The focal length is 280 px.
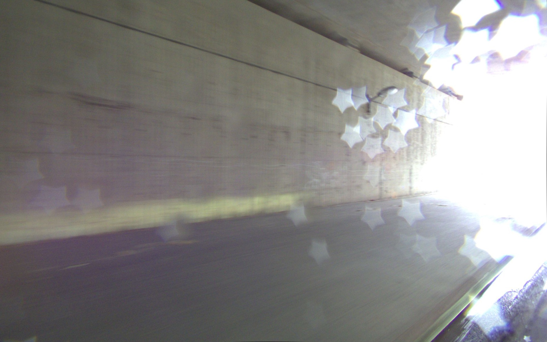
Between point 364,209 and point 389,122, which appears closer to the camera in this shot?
point 364,209

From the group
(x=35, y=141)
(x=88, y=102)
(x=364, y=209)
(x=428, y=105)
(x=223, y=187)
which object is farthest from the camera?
(x=428, y=105)

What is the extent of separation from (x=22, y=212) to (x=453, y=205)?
12124 millimetres

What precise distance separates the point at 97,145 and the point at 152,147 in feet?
3.18

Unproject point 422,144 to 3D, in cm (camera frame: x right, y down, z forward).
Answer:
(771, -112, 1429)

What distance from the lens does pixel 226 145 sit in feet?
22.6

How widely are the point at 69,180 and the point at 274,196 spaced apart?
474 centimetres

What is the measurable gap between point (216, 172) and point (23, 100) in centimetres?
364

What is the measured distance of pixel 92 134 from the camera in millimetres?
5074

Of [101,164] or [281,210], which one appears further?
[281,210]

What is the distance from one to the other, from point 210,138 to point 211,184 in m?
1.04

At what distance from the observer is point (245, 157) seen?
7.21m

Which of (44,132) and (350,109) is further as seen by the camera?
(350,109)

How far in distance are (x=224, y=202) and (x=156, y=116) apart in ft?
7.98

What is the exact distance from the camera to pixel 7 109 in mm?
4321

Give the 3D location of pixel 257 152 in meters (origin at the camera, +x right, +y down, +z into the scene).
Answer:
(-0.34, -0.38, 7.48)

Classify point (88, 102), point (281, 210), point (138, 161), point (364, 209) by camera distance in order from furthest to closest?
point (364, 209) > point (281, 210) > point (138, 161) > point (88, 102)

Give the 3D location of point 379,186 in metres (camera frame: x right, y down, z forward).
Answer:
(4.50, 0.75, 11.62)

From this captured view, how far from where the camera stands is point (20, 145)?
443 centimetres

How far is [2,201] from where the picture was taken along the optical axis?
170 inches

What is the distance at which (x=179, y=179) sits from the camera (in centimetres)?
612

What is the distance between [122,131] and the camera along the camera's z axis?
536 centimetres

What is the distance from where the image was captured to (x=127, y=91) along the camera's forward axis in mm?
5396
